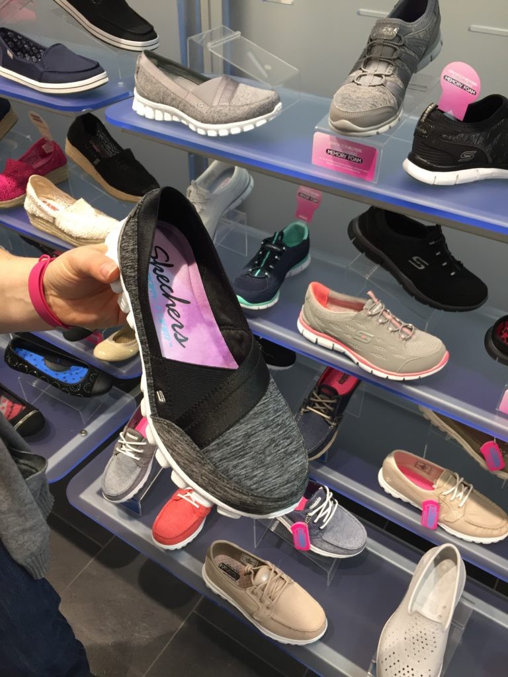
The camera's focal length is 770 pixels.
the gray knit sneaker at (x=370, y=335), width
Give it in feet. 0.4 feet
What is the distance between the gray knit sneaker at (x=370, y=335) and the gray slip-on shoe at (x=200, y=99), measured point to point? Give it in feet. 1.5 feet
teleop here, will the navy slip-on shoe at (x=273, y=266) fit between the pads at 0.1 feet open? No
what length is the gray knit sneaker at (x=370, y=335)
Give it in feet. 0.8 feet
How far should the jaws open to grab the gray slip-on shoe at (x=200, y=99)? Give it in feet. 0.3 feet
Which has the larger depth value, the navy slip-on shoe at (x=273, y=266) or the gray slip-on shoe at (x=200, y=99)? The navy slip-on shoe
